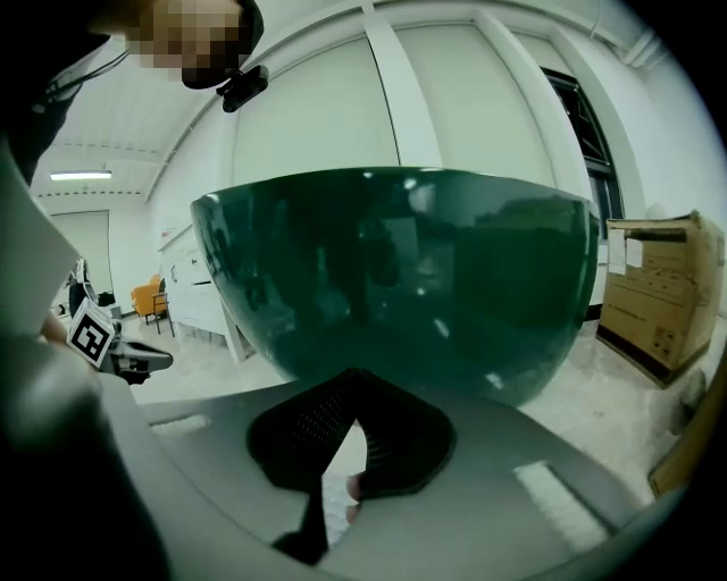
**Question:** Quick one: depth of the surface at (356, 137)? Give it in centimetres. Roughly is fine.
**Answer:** 95

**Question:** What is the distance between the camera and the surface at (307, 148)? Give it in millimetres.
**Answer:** 1064

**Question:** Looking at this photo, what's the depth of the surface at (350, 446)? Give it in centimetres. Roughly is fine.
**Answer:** 32

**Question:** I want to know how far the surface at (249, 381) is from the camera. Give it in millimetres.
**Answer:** 572

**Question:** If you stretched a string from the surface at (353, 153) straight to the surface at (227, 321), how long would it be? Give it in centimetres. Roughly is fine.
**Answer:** 125

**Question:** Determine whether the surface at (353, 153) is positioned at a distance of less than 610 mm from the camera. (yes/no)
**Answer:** No.

